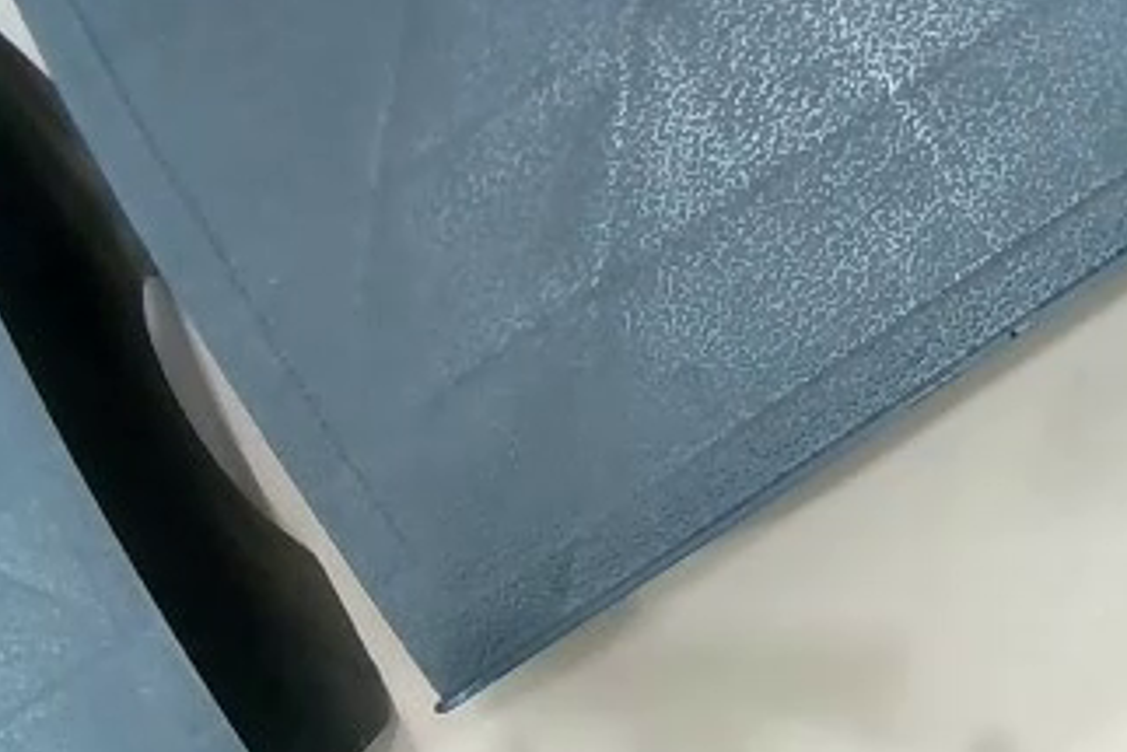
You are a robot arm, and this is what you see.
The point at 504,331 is 2.7 in above the table.
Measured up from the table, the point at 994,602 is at 0.0 in.
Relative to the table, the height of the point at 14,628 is 2.9 in.
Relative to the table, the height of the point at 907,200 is 2.6 in.
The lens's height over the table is 9.8 in.
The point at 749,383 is 2.5 in above the table.
